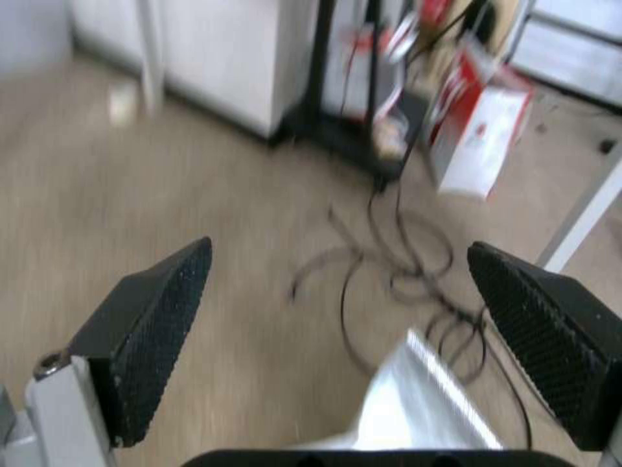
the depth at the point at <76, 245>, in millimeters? I'd estimate 677 mm.
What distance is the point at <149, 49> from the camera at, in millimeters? The depth is 1024 mm.
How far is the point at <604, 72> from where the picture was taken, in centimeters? Estimated at 215.0 cm.
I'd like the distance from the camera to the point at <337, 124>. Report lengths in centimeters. I'd say 110.0 cm.
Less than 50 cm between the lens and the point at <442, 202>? No.
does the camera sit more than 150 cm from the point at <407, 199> No.
